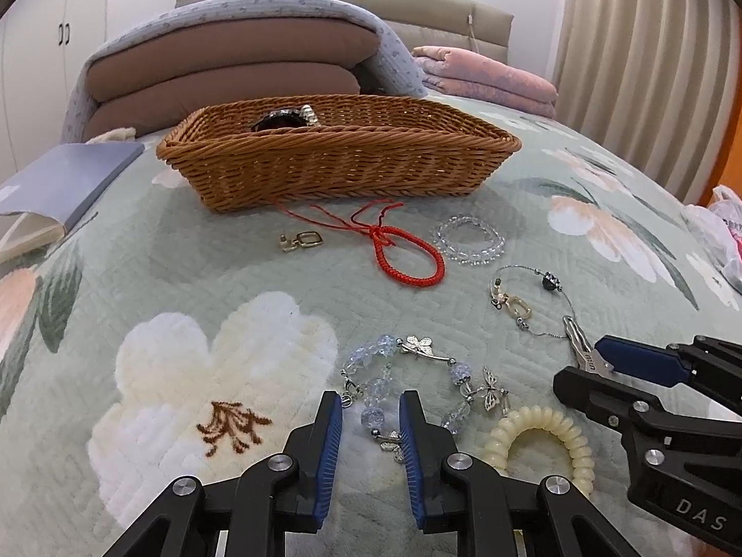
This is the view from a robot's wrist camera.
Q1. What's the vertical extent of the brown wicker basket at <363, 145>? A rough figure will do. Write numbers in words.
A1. seven centimetres

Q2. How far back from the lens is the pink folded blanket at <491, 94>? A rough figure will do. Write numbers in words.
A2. one hundred five centimetres

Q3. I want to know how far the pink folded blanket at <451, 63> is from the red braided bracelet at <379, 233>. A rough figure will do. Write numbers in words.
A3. one hundred twenty-five centimetres

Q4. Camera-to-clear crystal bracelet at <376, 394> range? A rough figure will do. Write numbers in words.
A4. thirteen centimetres

